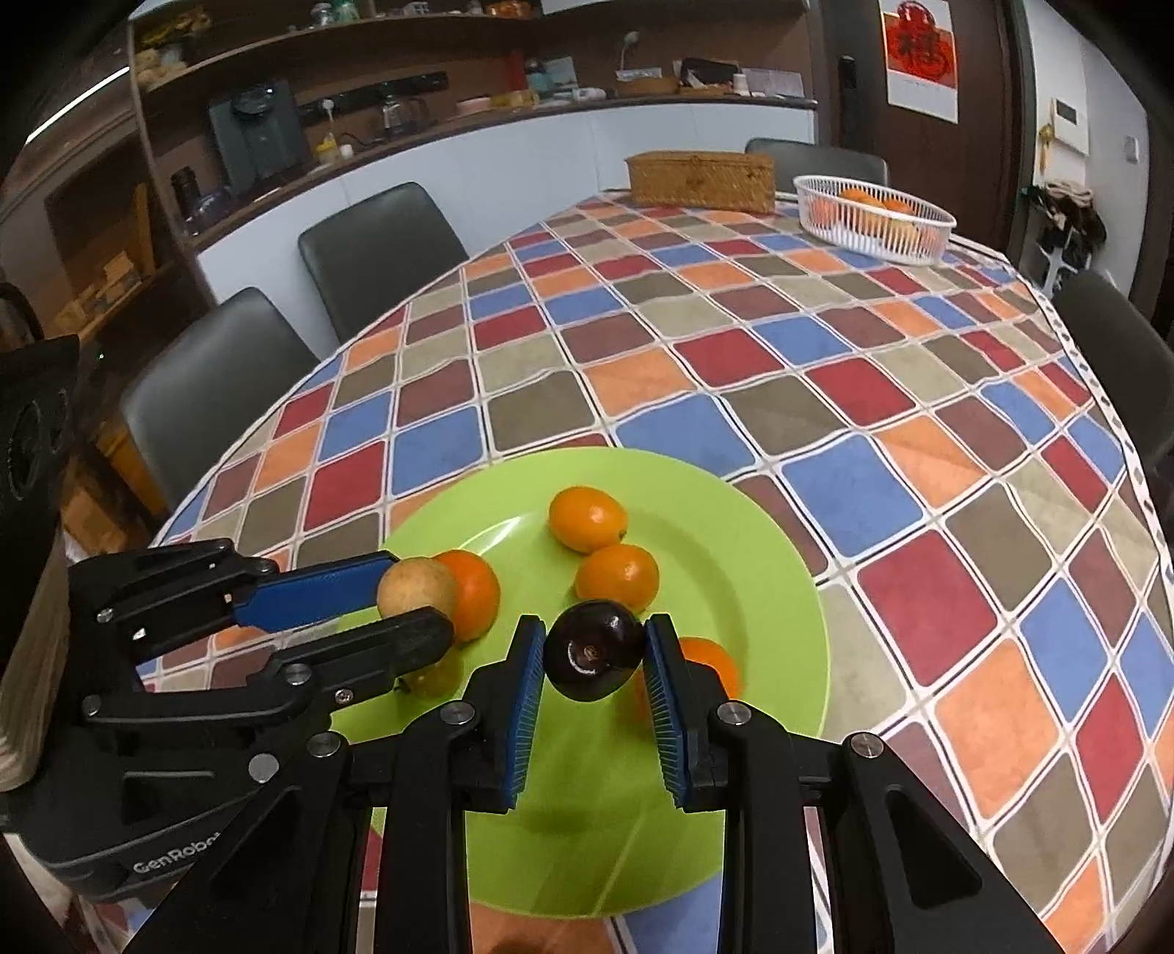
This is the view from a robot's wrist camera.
<question>Can I get the width of the dark fruit seen at (x=593, y=650)? Tell me briefly.</question>
<answer>About 2.4 centimetres across.</answer>
<question>I want to know how far the dark fruit seen at (x=593, y=650) is from the white basket seen at (x=894, y=236). Tell me briefly.</question>
<answer>~66.0 centimetres</answer>
<question>In terms of distance to the camera, which is greater: the white basket or the dark fruit seen at (x=593, y=650)? Tell me briefly.</question>
<answer>Looks like the white basket.</answer>
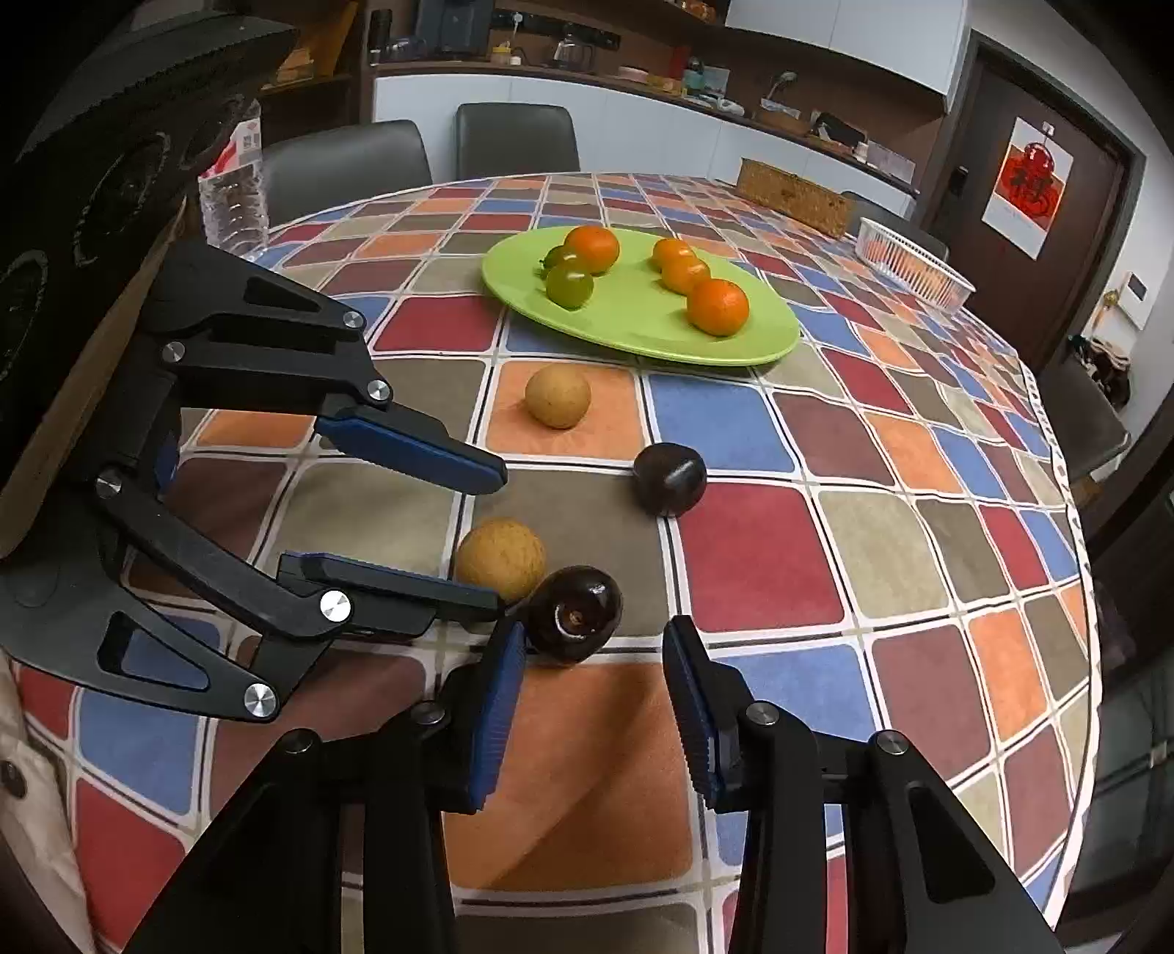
<question>Can I get the width of the glossy dark plum seen at (x=572, y=610)? Tell me briefly.</question>
<answer>About 2.8 centimetres across.</answer>
<question>I want to know how far the glossy dark plum seen at (x=572, y=610) is from the white basket seen at (x=890, y=253). Tell me briefly.</question>
<answer>~81.8 centimetres</answer>
<question>In terms of distance to the camera, which is greater: the glossy dark plum seen at (x=572, y=610) or the brown box seen at (x=817, y=207)? Tell me briefly.</question>
<answer>Looks like the brown box.</answer>
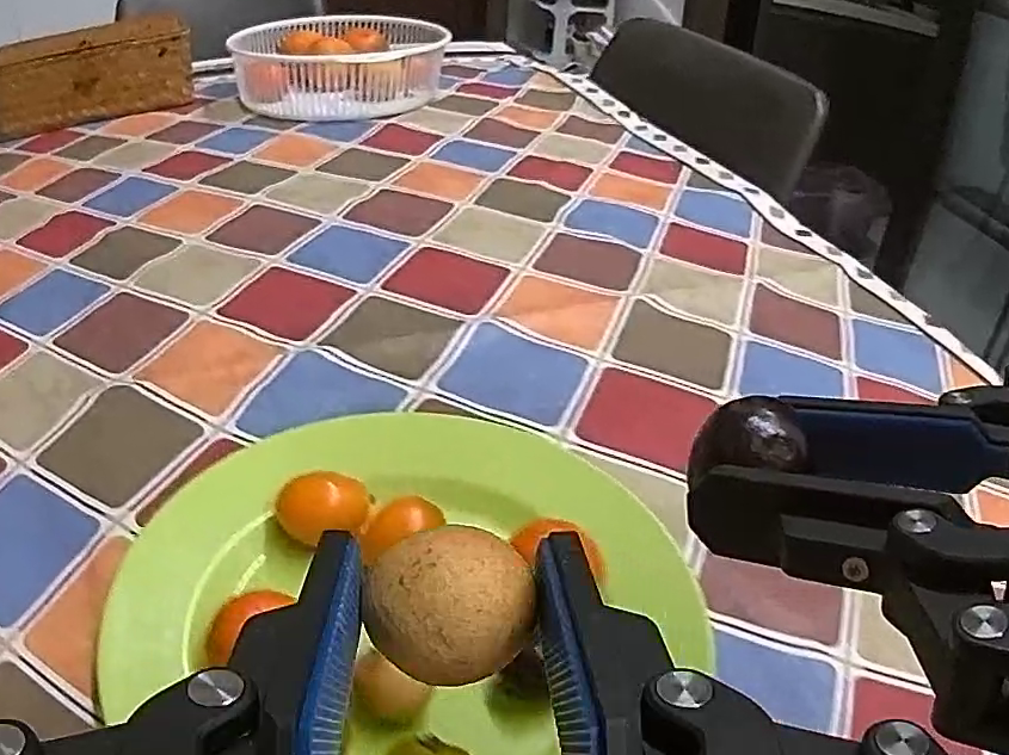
<question>Can I get the width of the tan round fruit seen at (x=453, y=596)? Tell me briefly.</question>
<answer>About 2.7 centimetres across.</answer>
<question>I want to know how far the woven wicker box seen at (x=114, y=69) is from the white basket seen at (x=360, y=85). Tell me briefly.</question>
<answer>~29.4 centimetres</answer>
<question>In terms of distance to the camera, which is greater: the tan round fruit seen at (x=453, y=596) or the white basket? Tell me briefly.</question>
<answer>Looks like the white basket.</answer>
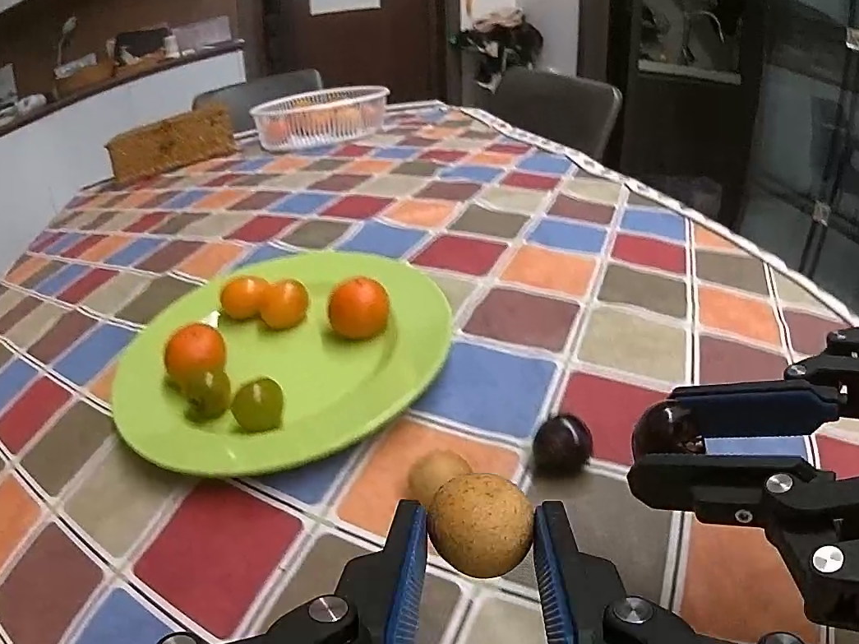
<question>Can I get the width of the orange fruit seen at (x=359, y=301)? Tell me briefly.</question>
<answer>About 3.7 centimetres across.</answer>
<question>I want to know how far the round tan-brown fruit seen at (x=477, y=512) is from the white basket seen at (x=331, y=115). Tell me briefly.</question>
<answer>~84.3 centimetres</answer>
<question>In terms of distance to the camera, which is greater: the round tan-brown fruit seen at (x=477, y=512) or the wicker box seen at (x=190, y=137)? Tell me briefly.</question>
<answer>Looks like the wicker box.</answer>
